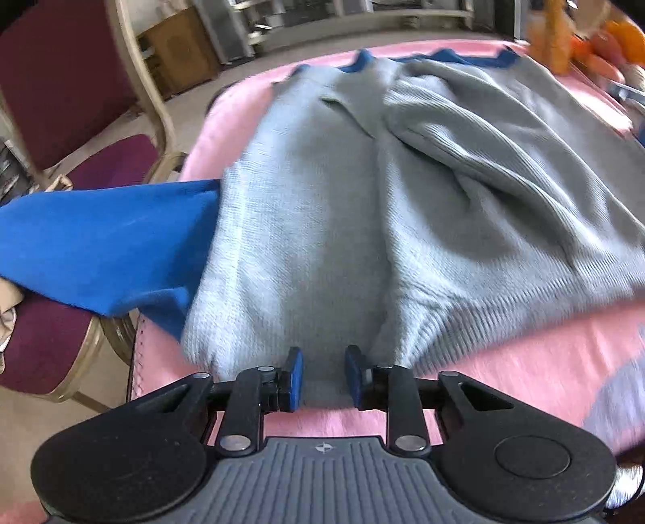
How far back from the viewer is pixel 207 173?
0.948ft

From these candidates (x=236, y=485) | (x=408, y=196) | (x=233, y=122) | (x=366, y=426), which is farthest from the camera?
(x=233, y=122)

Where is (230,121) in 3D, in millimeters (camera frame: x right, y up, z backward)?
(-128, 225, -348)

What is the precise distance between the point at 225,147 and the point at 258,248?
0.191 m

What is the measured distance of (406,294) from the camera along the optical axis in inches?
5.77

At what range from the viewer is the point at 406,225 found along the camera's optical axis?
0.176 meters

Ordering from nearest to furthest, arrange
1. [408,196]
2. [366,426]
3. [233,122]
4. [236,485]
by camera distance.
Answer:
1. [236,485]
2. [366,426]
3. [408,196]
4. [233,122]

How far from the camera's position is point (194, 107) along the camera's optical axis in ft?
4.766

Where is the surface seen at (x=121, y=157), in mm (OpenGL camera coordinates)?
(-268, 171, -303)

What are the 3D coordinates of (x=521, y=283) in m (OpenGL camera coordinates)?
(0.108, 0.003, -0.143)

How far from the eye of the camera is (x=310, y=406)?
0.497 feet

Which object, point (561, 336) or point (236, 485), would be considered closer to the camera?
point (236, 485)

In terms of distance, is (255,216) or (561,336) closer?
(561,336)

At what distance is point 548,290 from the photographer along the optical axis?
13.8 centimetres

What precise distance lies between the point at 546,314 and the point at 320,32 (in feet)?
7.697

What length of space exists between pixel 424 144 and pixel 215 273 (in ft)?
0.561

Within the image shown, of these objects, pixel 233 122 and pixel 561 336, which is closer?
pixel 561 336

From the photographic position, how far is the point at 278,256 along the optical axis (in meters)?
0.193

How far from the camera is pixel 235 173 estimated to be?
0.223m

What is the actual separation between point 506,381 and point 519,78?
404 mm

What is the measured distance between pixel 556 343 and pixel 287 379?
0.167m

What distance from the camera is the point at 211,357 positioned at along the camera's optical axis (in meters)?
0.159

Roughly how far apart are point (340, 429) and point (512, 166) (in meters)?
0.203
